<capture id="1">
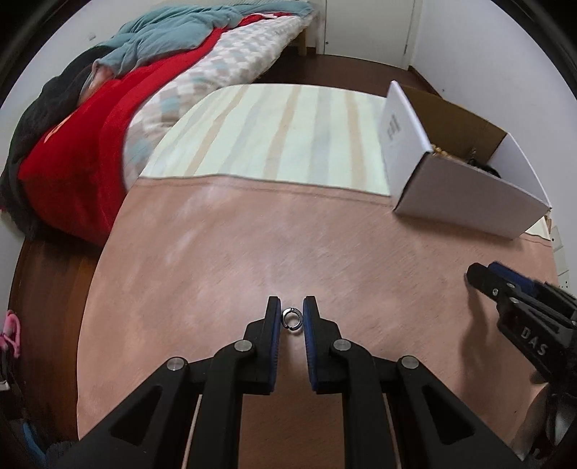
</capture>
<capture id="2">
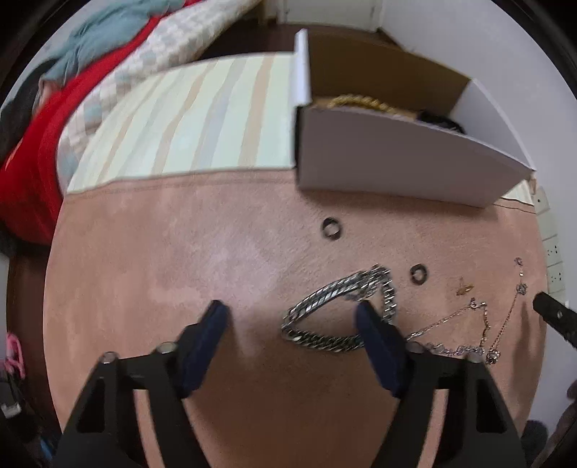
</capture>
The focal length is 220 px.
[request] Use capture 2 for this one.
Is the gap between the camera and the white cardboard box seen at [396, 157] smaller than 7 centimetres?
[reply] no
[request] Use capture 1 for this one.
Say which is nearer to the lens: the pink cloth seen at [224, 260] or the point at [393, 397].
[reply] the point at [393, 397]
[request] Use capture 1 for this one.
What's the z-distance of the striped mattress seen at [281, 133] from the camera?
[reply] roughly 21.7 centimetres
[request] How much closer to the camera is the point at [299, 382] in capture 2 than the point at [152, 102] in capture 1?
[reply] 11.2 centimetres
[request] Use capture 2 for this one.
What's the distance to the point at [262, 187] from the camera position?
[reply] roughly 14.7 centimetres
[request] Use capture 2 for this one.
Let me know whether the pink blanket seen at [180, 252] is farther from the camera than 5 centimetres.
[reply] yes
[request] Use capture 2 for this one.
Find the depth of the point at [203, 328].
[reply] roughly 8.4 centimetres
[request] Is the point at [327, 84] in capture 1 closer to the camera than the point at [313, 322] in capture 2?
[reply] no
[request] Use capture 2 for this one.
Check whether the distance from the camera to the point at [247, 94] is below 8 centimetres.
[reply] no
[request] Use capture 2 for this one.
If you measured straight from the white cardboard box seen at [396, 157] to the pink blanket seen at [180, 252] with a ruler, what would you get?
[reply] roughly 14.4 centimetres
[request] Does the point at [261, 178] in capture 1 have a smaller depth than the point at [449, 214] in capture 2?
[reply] no
